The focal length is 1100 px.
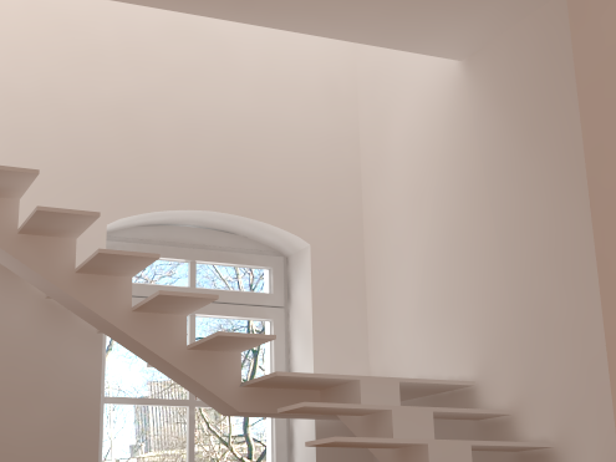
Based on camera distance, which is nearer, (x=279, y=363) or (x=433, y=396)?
(x=433, y=396)

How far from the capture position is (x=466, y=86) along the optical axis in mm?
6132

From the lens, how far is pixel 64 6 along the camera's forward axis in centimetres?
655

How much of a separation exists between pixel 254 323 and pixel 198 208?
96.6 inches

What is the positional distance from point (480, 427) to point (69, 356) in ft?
7.31

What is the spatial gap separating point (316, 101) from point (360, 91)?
324mm

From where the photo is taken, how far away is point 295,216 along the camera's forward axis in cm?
689

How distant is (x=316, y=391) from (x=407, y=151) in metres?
1.61

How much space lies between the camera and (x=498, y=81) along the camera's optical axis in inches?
230

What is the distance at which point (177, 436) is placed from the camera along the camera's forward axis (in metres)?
8.40

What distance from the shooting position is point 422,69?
6.58 m

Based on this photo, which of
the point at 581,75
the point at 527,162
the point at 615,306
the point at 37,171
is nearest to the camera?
the point at 615,306

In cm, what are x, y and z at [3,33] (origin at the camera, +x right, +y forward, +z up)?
(-179, 634, 116)

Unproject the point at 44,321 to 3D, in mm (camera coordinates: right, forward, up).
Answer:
(-1452, 6046, -499)

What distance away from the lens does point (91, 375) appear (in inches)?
240

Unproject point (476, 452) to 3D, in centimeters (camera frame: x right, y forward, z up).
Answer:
(85, 577, -112)

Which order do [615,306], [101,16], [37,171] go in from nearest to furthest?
[615,306] → [37,171] → [101,16]

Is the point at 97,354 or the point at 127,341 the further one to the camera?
the point at 97,354

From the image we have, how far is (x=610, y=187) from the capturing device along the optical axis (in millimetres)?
3300

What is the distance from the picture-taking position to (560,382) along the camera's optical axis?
5.21 metres

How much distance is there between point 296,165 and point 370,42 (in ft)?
4.22

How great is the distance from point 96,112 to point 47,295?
1339 mm

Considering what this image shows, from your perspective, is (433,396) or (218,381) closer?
(218,381)
